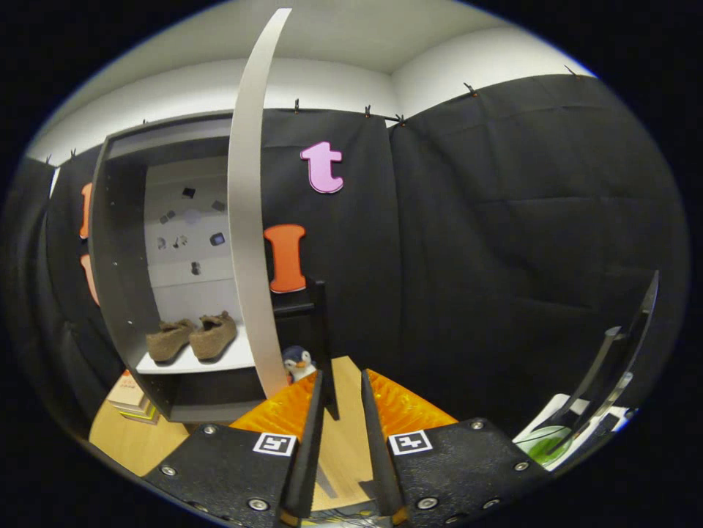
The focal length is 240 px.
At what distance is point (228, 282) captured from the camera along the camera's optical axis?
659 mm

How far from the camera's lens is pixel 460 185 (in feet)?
2.564

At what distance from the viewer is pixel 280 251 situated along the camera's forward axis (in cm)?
89.4

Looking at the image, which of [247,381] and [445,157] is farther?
[445,157]

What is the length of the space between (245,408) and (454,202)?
1012 mm

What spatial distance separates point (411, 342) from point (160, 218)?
1171 millimetres

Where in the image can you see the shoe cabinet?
(118, 242)

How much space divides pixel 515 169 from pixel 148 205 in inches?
45.64

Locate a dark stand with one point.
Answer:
[312, 308]

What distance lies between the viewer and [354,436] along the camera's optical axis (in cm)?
49.3

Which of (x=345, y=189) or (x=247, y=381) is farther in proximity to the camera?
(x=345, y=189)

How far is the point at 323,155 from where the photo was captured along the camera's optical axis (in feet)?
2.950

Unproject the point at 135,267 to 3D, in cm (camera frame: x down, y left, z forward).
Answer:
(0.1, 57.8, 45.1)

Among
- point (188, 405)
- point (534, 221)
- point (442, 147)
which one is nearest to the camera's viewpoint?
point (188, 405)

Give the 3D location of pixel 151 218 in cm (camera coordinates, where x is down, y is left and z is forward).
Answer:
(-17.1, 60.6, 53.3)

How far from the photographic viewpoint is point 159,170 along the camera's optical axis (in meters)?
0.523

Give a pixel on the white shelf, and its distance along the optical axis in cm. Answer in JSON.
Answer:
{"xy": [231, 359], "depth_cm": 43.3}

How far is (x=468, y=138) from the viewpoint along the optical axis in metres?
0.689

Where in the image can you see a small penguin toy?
(299,362)

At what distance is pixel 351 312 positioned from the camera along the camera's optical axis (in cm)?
100.5

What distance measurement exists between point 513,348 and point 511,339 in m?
0.040
